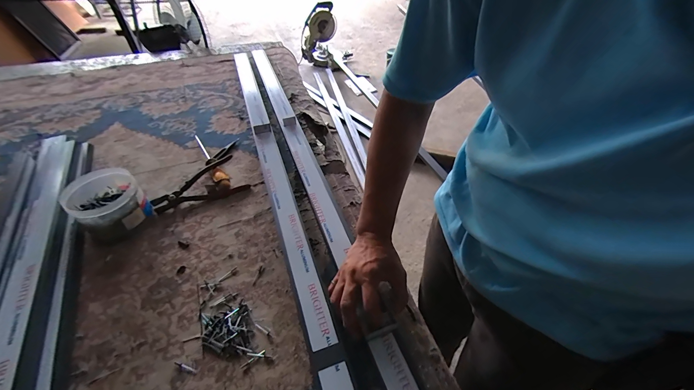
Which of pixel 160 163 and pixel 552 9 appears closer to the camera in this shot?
pixel 552 9

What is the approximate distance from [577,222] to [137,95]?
121.8 cm

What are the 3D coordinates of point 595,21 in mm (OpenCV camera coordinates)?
(151, -105, 180)

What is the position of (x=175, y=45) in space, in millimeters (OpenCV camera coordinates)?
(-785, -682, 1358)

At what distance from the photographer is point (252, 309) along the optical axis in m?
0.476

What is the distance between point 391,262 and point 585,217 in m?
0.258

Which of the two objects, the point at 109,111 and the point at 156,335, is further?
the point at 109,111

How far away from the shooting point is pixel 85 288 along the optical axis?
1.645ft

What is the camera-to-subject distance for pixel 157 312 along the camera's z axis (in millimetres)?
475

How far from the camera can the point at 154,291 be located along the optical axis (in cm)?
50.0

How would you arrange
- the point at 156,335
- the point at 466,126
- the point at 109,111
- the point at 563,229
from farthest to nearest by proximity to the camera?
the point at 466,126 → the point at 109,111 → the point at 156,335 → the point at 563,229

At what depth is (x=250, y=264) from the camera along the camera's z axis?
0.536 meters

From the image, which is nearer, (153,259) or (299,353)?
(299,353)

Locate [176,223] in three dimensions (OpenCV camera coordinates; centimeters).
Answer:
(-34.4, 5.8, 59.9)

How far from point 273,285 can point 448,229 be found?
12.16 inches

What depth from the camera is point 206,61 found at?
1.195 meters

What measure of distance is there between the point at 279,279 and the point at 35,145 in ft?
2.599

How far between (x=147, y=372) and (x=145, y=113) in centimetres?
77.7

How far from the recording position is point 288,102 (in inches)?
36.47

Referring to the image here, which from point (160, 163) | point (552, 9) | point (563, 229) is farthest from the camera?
point (160, 163)

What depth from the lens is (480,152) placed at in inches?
14.69

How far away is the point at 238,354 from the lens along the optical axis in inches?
16.83

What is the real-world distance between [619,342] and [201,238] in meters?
0.639
